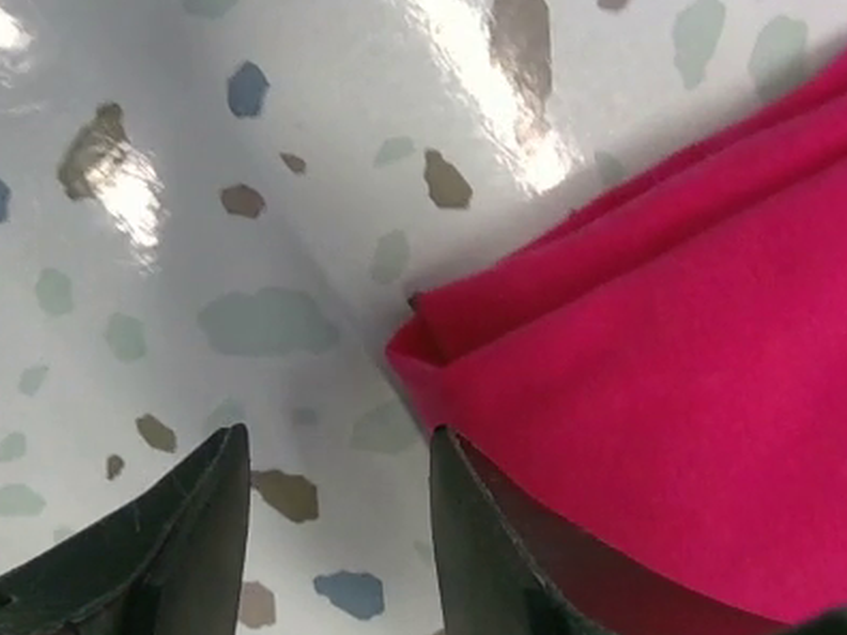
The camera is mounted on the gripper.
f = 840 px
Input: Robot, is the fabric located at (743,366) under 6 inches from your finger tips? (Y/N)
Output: Y
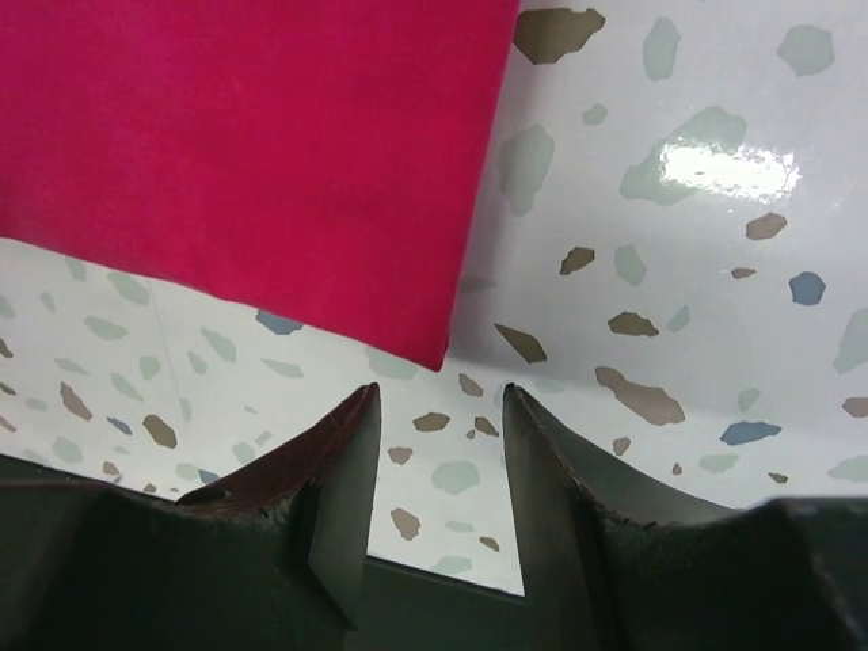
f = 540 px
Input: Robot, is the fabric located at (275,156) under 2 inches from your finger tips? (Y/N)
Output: N
